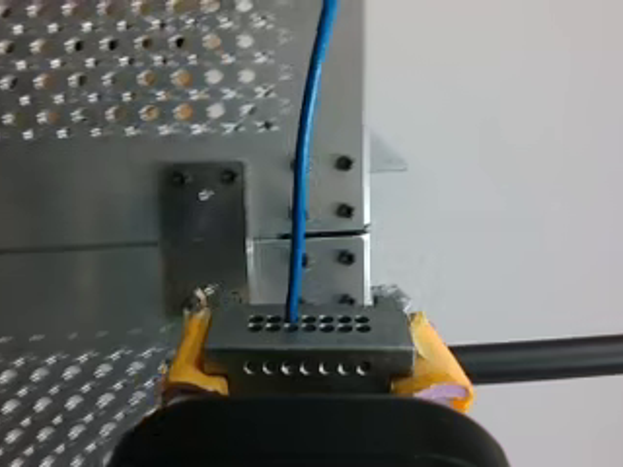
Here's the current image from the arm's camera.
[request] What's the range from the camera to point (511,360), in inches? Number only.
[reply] 17.0
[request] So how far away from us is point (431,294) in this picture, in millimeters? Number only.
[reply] 423
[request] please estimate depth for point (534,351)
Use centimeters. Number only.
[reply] 43.5
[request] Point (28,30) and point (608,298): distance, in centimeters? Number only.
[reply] 42.8
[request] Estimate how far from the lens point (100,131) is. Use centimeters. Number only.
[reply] 35.5
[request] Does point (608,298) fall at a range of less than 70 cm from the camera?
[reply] Yes
